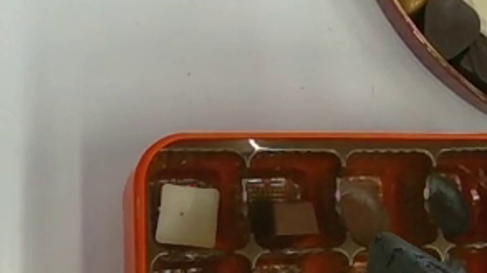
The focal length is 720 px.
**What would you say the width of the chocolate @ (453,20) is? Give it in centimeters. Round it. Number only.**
3

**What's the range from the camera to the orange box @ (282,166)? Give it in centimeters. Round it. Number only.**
32

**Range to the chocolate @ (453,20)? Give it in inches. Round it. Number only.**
14

